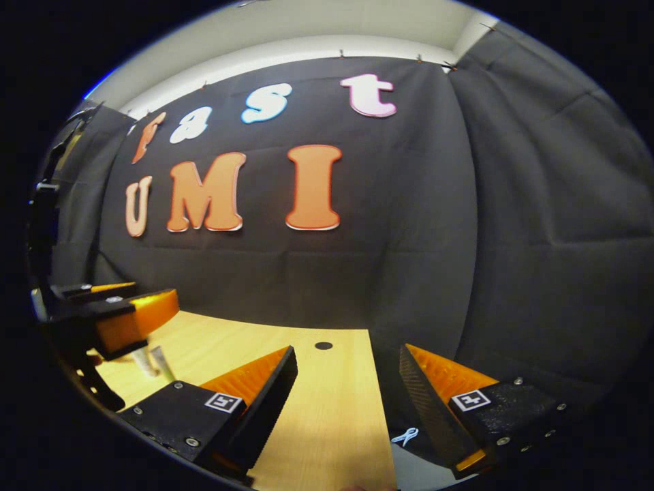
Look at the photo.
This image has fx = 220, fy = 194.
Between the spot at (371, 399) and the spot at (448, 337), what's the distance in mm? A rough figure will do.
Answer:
393 mm.
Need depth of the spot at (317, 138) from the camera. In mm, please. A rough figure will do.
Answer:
643 mm.
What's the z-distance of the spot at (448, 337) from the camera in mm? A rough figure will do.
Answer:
573 mm.
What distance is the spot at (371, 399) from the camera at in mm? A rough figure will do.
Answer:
328 mm.
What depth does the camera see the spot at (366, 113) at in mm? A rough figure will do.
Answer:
619 mm.
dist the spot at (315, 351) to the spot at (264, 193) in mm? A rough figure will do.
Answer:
572 mm.
